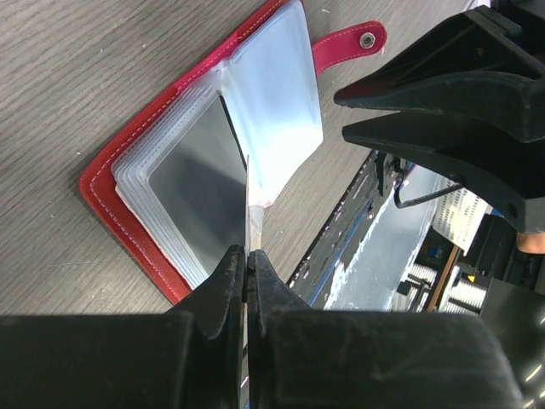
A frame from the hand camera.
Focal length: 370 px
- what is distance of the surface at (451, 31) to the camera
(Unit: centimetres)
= 19.7
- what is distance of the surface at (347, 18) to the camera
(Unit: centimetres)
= 26.3
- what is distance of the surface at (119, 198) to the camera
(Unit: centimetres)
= 13.6
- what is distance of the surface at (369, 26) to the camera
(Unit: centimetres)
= 23.6
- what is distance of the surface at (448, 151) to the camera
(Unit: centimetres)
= 19.1
